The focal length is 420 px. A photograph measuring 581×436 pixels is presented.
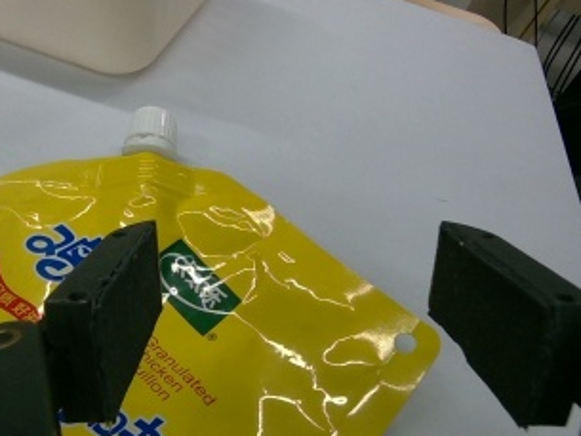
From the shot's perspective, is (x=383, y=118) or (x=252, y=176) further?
(x=383, y=118)

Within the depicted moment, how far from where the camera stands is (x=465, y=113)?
0.26 m

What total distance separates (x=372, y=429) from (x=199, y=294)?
2.72 inches

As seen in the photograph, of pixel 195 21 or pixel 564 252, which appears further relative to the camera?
pixel 195 21

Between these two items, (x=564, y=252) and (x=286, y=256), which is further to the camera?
(x=564, y=252)

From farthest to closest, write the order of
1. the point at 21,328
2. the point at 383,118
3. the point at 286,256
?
1. the point at 383,118
2. the point at 286,256
3. the point at 21,328

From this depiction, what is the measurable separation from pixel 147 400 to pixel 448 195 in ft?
0.54

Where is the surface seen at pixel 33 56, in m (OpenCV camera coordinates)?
(-0.130, -0.082, 0.200)

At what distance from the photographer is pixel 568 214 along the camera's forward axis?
0.22 meters

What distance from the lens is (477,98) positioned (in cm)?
27.1

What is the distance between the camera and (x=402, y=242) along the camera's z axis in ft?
0.61

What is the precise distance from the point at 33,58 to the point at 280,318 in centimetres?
18.0

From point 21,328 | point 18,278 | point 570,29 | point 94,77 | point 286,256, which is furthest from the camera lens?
point 570,29

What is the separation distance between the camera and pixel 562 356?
0.228 feet

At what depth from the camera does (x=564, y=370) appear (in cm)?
7.0

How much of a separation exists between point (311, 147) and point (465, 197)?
0.266ft

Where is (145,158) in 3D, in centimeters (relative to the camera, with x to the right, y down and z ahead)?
(-5.5, -2.3, 15.5)

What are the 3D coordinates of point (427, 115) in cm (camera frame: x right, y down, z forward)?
(7.9, -6.0, 24.7)

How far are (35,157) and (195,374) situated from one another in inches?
4.47

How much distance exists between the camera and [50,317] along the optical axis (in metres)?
0.06

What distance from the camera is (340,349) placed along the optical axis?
13.7cm

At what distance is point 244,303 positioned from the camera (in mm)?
143

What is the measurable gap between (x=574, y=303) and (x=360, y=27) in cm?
26.7
